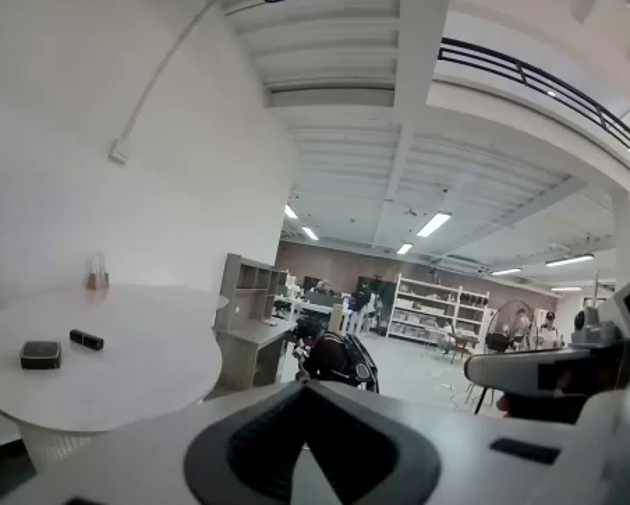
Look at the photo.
Weighing the spot at [385, 304] against the spot at [184, 228] for camera distance, the nearer is the spot at [184, 228].
Comparing the spot at [411, 158] and the spot at [308, 253], the smaller distance from the camera belongs to the spot at [411, 158].
Between the spot at [448, 237] and the spot at [254, 293], the greater distance from the camera belongs to the spot at [448, 237].
The spot at [395, 240] has a depth from the camera of 4.58 m.
The direct distance between the spot at [254, 293] and the spot at [411, 158] works out to 2.27 m.
The actual distance between the spot at [395, 240] and the spot at [308, 253] is close to 1.93 m.
Straight-line distance, the spot at [448, 237] to the spot at [385, 304]: 1.93 m.
